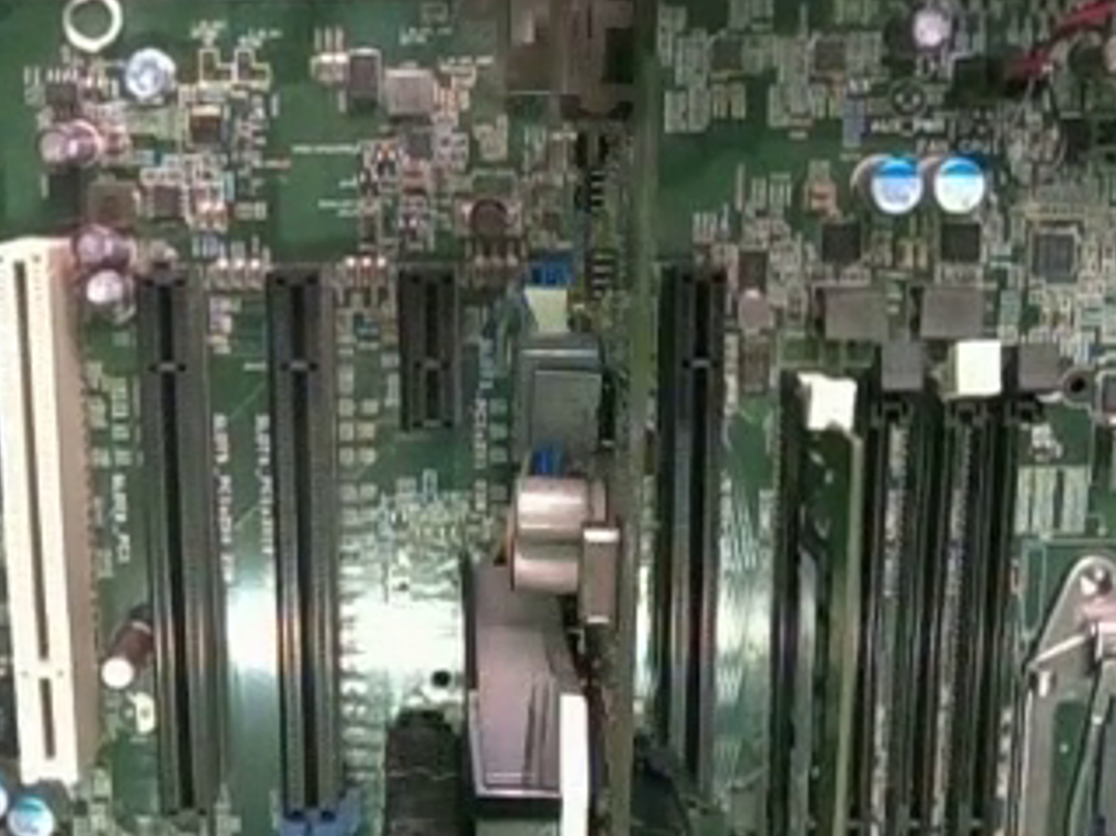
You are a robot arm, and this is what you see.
1. If I want to set a napkin beside the white connector on the side facing the gpu, which side of the white connector is that in the image, left or right?
Right
2. If this photo were rotated 90 degrees clockwise, would the white connector end up nearer the top or bottom?
Top
3. If the gpu were perfectly sharp in this shot, would any blur on the white connector come from it being behind the focus or in front of the focus?
Behind the focus
